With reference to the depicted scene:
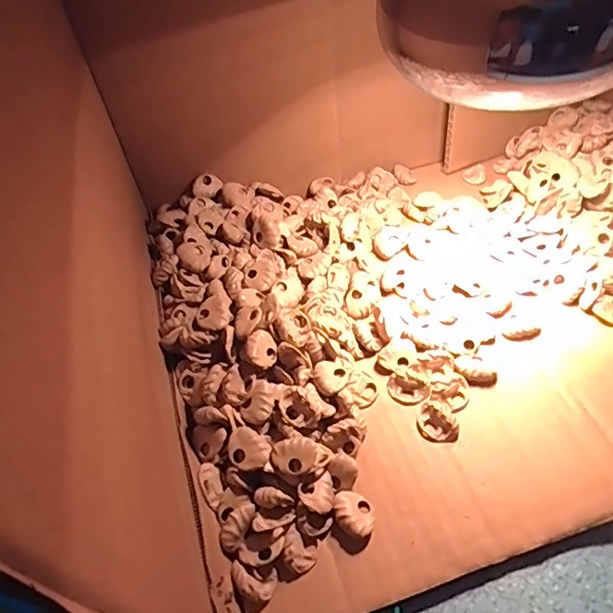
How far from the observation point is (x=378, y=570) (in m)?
0.255

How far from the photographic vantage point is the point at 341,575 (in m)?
0.256

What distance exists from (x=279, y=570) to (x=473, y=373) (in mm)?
150

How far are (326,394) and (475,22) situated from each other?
196mm

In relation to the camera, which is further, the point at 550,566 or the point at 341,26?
the point at 341,26

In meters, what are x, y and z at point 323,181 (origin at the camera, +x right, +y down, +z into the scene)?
(0.014, -0.103, 0.429)

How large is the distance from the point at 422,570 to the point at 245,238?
0.233 metres

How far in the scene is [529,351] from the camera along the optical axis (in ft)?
1.042

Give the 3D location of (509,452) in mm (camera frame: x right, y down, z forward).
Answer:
(109, 79, 282)

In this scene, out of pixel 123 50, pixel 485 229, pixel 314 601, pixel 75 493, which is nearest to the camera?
pixel 75 493

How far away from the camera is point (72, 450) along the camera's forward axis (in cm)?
12.9

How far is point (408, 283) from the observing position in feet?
1.167

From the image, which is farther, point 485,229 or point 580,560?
point 485,229

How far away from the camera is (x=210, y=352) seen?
0.301 metres

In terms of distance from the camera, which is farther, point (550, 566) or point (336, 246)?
point (336, 246)

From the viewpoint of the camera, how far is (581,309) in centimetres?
33.4

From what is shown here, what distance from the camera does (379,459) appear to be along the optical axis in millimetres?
290

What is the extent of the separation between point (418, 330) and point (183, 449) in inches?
6.25

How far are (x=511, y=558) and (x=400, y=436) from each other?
80 mm

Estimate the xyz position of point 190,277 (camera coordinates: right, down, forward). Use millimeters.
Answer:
(-77, -19, 349)

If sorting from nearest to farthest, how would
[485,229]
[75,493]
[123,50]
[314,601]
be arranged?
1. [75,493]
2. [314,601]
3. [123,50]
4. [485,229]

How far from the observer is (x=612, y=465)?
10.63 inches

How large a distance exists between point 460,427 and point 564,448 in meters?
0.054
